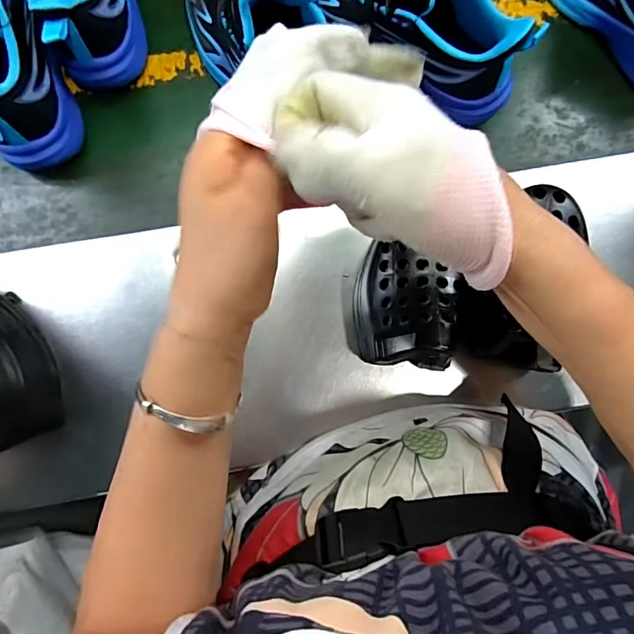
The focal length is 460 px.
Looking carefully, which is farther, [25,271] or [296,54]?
[25,271]

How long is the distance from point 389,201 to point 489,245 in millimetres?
49

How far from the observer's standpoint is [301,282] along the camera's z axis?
444mm

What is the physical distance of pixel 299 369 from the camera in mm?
440

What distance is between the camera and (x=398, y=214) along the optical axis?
190mm

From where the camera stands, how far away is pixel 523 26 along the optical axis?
0.360 m

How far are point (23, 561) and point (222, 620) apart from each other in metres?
0.327

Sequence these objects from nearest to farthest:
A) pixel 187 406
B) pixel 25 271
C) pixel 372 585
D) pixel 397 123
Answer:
pixel 397 123
pixel 372 585
pixel 187 406
pixel 25 271

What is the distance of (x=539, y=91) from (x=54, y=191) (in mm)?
518

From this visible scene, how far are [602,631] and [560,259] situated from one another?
5.69 inches

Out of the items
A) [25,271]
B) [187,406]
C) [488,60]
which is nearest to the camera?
[187,406]

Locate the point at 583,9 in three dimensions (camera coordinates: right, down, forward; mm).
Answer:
(282, -324, 462)

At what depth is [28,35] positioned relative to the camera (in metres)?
0.409

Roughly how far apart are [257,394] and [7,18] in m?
0.374

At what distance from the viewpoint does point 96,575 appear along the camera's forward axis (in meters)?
0.257

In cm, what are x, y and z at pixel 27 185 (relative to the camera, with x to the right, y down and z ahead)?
(-29.2, -13.4, 48.3)

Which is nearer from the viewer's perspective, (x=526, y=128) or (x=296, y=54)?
(x=296, y=54)

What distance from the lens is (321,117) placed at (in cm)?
21.7

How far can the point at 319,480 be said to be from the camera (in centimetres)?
32.8

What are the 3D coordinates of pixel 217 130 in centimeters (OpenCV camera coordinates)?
(-4.7, -9.0, 22.2)

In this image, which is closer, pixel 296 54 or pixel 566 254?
pixel 566 254

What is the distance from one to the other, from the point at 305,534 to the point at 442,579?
0.413ft

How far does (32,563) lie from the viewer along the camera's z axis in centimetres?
45.1
